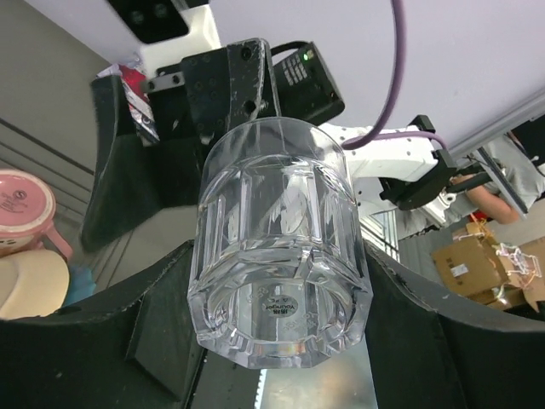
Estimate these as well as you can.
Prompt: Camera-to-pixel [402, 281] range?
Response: About 3.8 inches

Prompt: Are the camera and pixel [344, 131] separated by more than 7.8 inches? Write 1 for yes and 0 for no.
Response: 1

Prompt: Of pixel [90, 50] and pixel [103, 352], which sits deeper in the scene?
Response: Pixel [90, 50]

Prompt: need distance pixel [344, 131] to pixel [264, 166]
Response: About 11.5 inches

